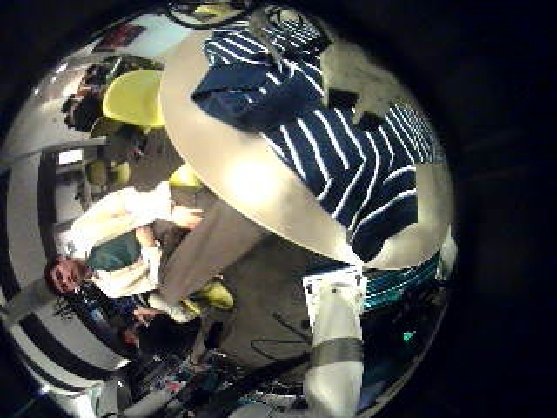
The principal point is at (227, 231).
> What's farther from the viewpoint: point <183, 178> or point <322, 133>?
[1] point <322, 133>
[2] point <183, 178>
2
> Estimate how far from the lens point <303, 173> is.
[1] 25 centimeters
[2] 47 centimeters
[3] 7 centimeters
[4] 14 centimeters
4
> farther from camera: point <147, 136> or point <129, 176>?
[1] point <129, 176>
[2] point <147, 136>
1
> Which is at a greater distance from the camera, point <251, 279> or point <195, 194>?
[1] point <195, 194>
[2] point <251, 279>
2
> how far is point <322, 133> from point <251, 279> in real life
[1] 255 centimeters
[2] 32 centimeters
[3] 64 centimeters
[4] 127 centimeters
4
